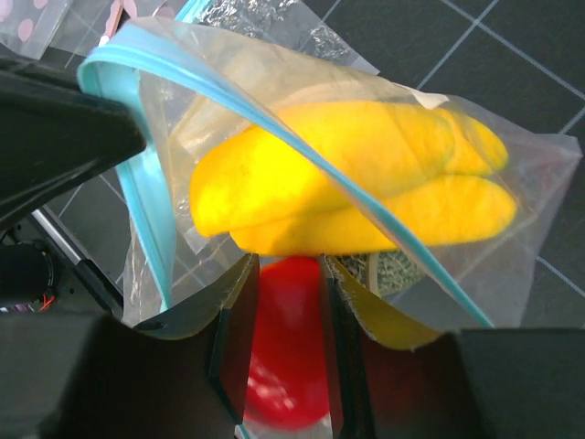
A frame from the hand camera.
Q1. From where the camera is, is point (x=55, y=122) the more distant one compared to point (x=277, y=26)? (Y/N)
A1. N

Q2. I'd like the distance from the camera to point (x=25, y=227). Use a full sentence.
A2. The distance from the camera to point (x=25, y=227) comes out to 394 millimeters.

Q3. Which one's nearer, point (x=58, y=401) or point (x=408, y=48)? Use a full sentence.
A3. Comparing point (x=58, y=401) with point (x=408, y=48), the nearer to the camera is point (x=58, y=401).

